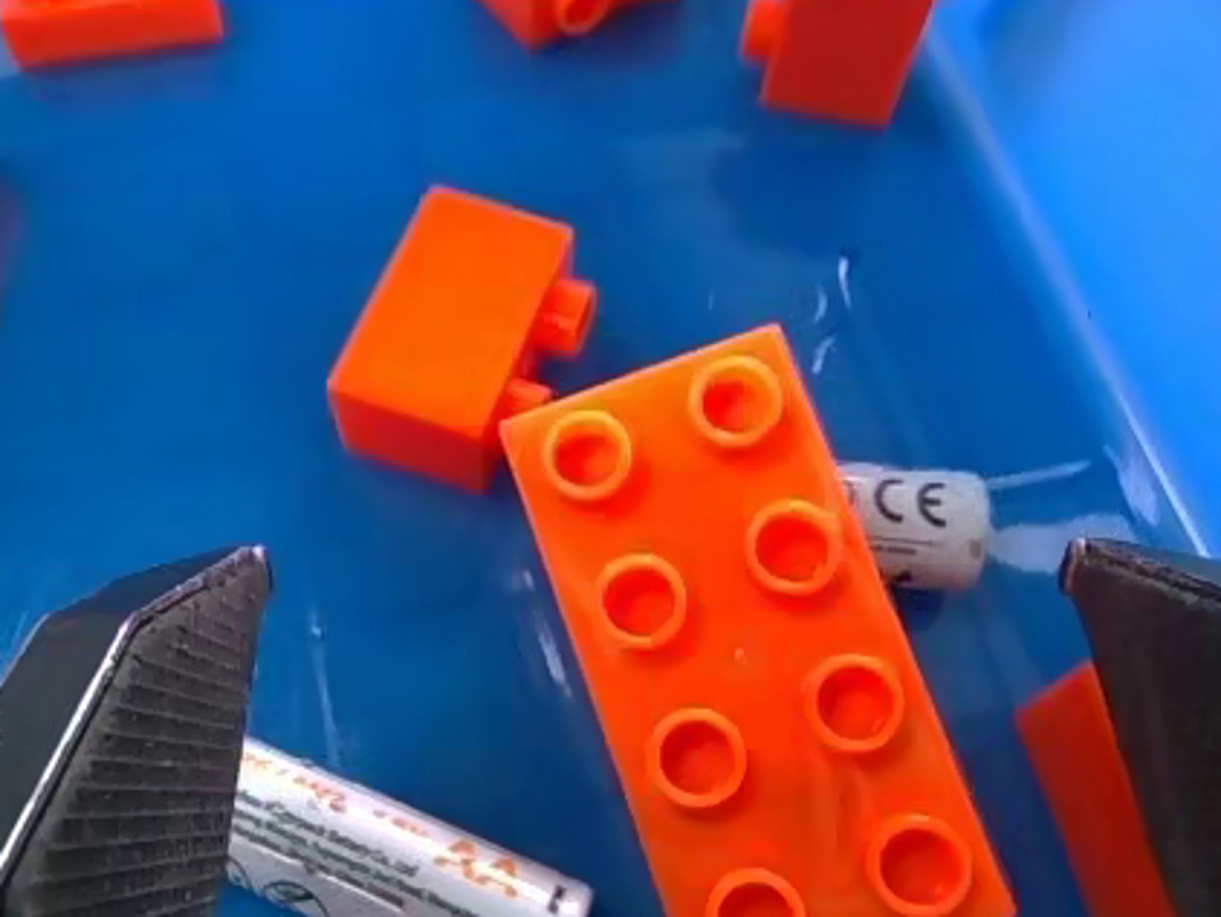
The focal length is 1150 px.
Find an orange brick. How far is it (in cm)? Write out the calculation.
Pixel: (759, 660)
Edge pixels: (602, 724), (897, 619)
Apparent size = √((897 − 602)² + (724 − 619)²) = 313 px
True size ≈ 2.9 cm
Distance = focal length × true size / apparent size = 1150 × 2.9 / 313 = 10.7 cm
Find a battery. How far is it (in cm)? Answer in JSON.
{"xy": [412, 883], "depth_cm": 10.4}
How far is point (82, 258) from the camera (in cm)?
14.5
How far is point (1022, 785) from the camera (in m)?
0.117
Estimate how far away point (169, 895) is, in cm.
7.7
